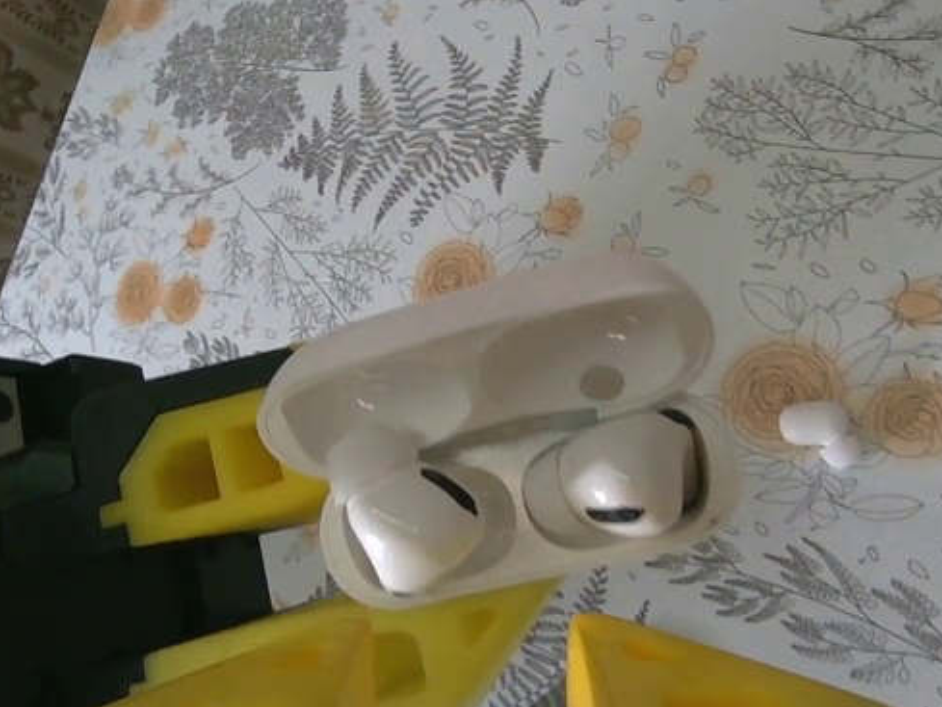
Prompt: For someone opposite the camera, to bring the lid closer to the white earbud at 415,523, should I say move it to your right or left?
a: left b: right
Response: b

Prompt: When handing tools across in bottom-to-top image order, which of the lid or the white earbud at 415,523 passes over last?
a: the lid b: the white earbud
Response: a

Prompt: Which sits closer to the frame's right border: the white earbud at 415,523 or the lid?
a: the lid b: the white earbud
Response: a

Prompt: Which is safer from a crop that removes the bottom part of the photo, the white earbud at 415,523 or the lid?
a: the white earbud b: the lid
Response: b

